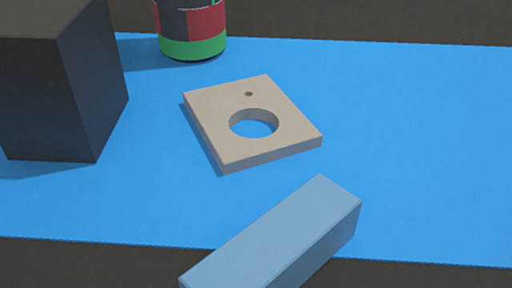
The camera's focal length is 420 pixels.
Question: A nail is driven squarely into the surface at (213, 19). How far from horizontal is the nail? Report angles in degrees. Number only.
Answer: 0

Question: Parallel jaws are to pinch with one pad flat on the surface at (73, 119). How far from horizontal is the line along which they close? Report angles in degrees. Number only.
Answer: 0

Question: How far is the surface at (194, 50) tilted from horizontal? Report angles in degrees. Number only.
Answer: 90

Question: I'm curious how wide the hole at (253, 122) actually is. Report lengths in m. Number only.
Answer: 0.030

